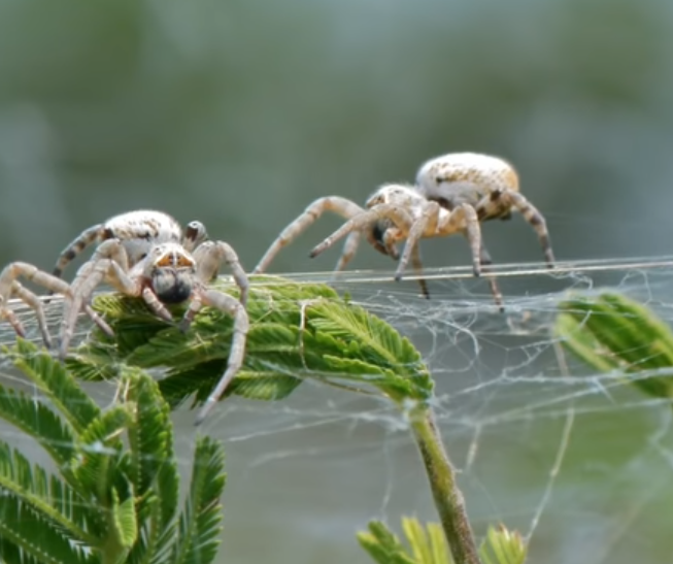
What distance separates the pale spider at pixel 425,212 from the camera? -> The pale spider at pixel 425,212 sits 13.0 centimetres from the camera.
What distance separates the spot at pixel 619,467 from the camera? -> The spot at pixel 619,467 sits 12.0 centimetres from the camera.
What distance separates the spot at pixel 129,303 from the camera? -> The spot at pixel 129,303 sits 9.6 centimetres from the camera.
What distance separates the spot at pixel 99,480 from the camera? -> The spot at pixel 99,480 sits 7.8 centimetres from the camera.
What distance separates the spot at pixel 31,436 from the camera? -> The spot at pixel 31,436 sits 7.9 centimetres from the camera.
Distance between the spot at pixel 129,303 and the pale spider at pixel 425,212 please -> Measured point to point, the spot at pixel 129,303 and the pale spider at pixel 425,212 are 3.8 centimetres apart.
